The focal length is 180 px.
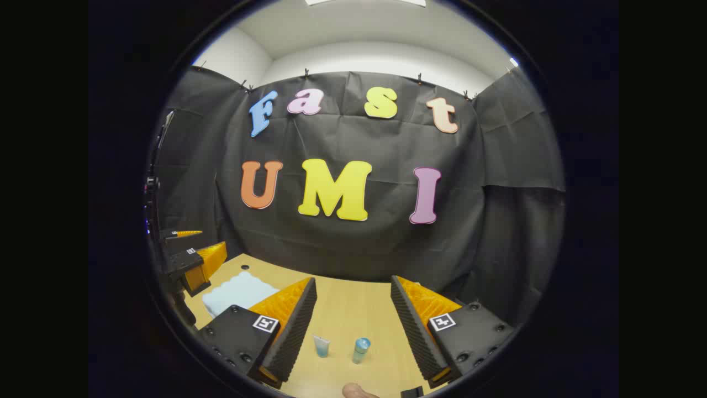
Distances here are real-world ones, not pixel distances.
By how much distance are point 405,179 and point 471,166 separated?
1.475 ft

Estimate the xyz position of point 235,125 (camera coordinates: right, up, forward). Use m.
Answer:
(-0.871, 0.631, 0.924)

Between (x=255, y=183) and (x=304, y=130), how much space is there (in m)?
0.434

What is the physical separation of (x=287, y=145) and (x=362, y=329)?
3.385ft

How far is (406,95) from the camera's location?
834 millimetres

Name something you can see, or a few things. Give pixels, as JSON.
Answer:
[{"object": "capped bottle", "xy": [360, 350]}, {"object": "small tube", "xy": [321, 346]}]

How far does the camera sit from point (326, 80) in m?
0.847

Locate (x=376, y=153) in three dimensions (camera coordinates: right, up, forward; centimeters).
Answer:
(10.7, 26.9, 81.3)

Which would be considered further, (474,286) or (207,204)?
(207,204)

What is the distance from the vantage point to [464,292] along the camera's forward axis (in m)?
0.775

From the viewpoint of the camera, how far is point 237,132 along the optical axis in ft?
3.003

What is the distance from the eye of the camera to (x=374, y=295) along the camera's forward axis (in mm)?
680

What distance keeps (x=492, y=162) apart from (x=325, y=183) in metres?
0.961

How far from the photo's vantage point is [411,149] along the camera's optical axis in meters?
0.812

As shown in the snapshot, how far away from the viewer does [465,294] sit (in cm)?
76.3

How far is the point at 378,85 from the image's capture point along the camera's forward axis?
83.5 centimetres
